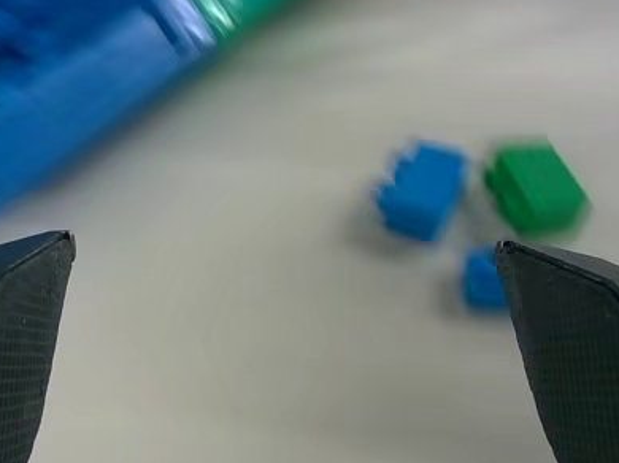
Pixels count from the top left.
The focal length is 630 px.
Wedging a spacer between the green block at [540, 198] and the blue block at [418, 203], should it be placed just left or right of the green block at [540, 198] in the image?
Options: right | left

left

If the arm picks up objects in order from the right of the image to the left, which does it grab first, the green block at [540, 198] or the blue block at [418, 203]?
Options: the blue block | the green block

the green block

